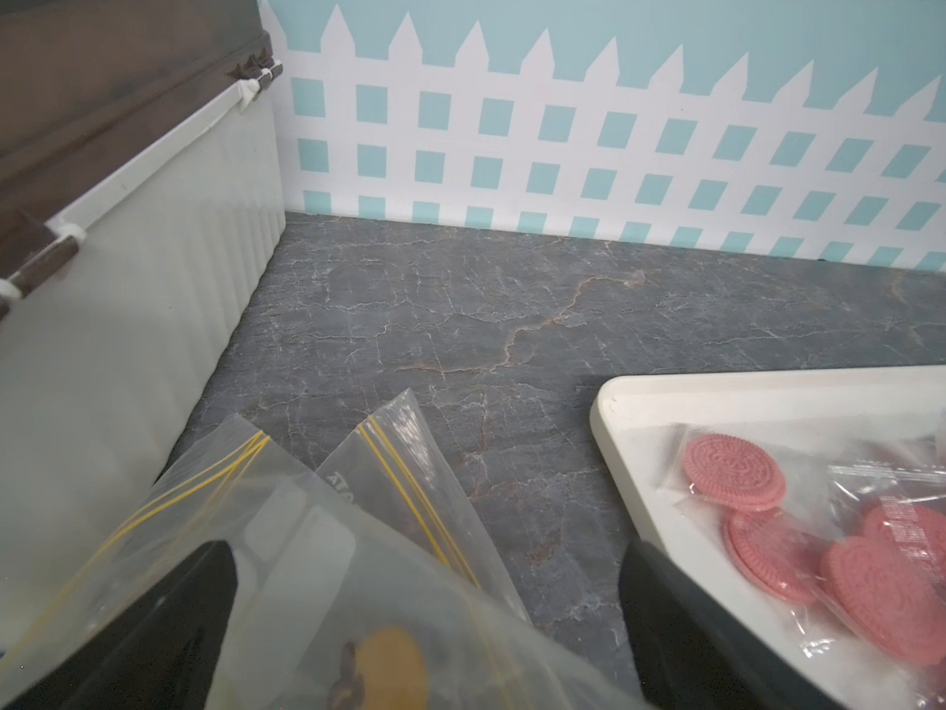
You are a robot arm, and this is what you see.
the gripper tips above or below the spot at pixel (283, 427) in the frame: below
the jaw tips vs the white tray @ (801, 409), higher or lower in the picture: lower
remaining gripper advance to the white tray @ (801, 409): 15.5 cm
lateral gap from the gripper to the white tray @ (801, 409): right by 24.9 cm
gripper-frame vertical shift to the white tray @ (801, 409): down by 7.2 cm
